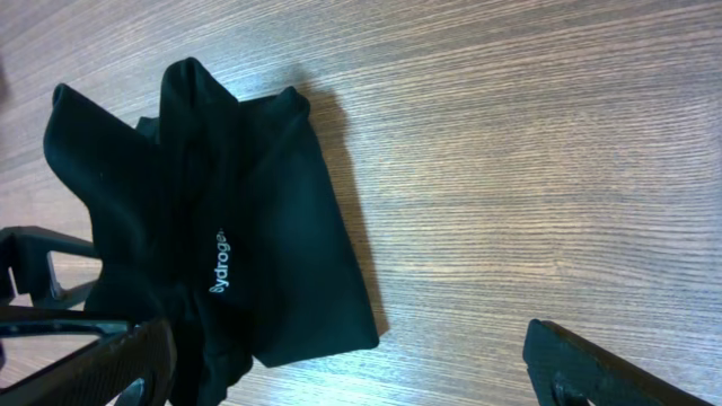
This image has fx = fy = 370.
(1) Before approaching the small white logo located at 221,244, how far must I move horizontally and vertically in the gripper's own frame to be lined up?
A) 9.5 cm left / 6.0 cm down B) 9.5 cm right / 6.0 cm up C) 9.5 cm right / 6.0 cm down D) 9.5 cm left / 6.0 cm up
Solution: A) 9.5 cm left / 6.0 cm down
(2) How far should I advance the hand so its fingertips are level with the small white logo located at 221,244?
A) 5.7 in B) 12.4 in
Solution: A) 5.7 in
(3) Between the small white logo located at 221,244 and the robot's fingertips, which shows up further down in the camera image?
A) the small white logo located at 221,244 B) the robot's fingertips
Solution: B) the robot's fingertips
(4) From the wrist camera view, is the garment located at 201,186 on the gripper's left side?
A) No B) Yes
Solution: B) Yes
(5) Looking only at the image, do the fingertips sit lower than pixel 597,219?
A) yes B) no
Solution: A) yes
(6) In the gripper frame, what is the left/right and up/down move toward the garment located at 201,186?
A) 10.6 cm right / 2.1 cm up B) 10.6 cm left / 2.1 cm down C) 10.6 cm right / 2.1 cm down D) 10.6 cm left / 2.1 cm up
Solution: B) 10.6 cm left / 2.1 cm down
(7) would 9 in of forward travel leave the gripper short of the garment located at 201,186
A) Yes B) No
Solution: B) No
